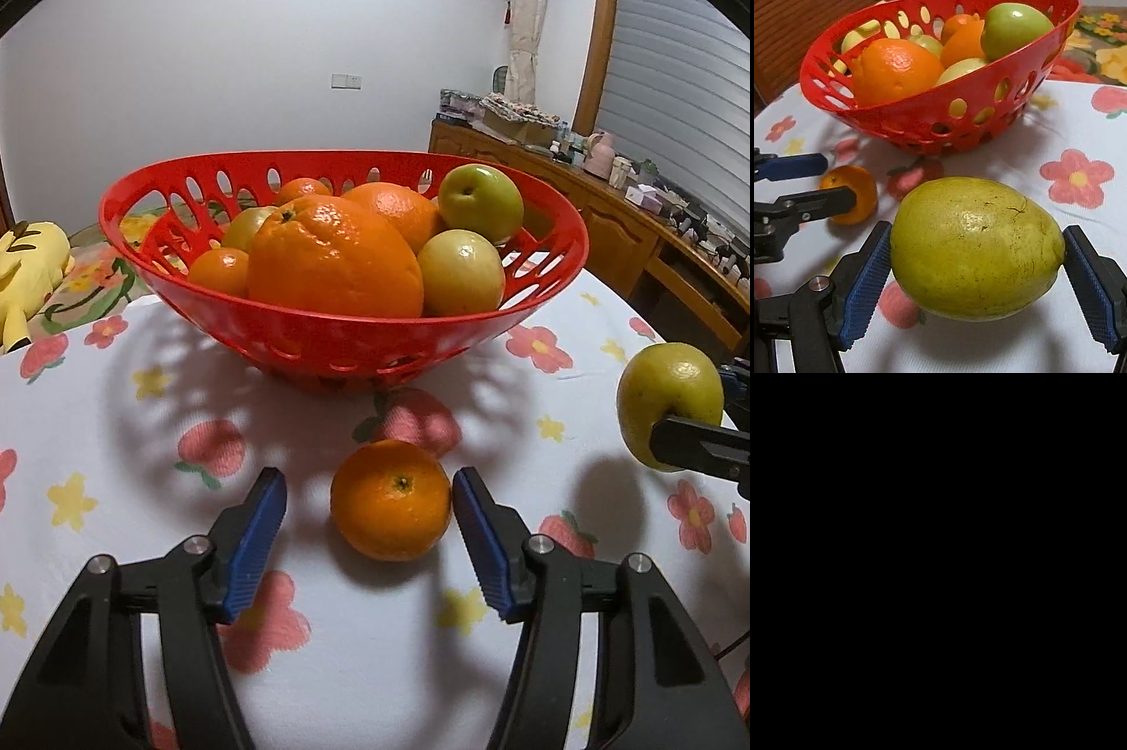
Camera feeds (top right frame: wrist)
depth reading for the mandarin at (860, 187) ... 20.5 centimetres
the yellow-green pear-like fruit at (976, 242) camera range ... 9.8 centimetres
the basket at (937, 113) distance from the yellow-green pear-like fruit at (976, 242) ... 8.5 centimetres
